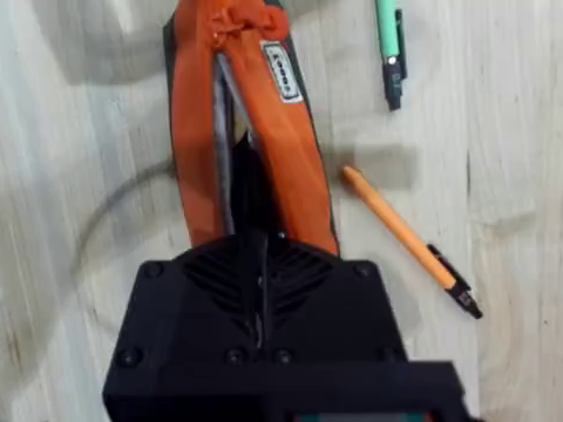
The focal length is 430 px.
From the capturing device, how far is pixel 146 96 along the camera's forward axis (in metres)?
0.280

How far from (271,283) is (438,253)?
181mm

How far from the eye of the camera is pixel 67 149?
0.925 ft

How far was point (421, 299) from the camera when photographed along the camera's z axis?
31.9 centimetres

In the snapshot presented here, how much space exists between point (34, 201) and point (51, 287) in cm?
6.3

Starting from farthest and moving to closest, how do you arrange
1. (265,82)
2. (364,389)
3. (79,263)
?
1. (79,263)
2. (265,82)
3. (364,389)

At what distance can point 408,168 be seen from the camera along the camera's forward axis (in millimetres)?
301

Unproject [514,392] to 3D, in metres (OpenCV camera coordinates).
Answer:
(0.175, 0.137, 0.338)

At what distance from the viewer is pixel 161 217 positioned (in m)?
0.295

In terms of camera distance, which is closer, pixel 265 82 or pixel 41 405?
pixel 265 82

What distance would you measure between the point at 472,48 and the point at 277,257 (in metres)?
0.211

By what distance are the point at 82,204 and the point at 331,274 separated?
0.201 metres

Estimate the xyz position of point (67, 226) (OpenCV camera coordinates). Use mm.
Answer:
(-150, 11, 291)

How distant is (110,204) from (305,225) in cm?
15.0

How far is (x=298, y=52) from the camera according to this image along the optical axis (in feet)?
0.922

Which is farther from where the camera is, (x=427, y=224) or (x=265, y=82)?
(x=427, y=224)

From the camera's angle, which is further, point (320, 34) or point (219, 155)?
point (320, 34)

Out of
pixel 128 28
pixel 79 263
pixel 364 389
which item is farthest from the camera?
pixel 79 263

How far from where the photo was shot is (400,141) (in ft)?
0.974

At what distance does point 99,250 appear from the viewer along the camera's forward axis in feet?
0.971

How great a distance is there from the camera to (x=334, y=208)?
0.992ft

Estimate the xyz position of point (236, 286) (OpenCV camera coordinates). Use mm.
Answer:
(-18, 29, 167)

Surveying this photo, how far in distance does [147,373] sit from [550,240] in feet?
0.998
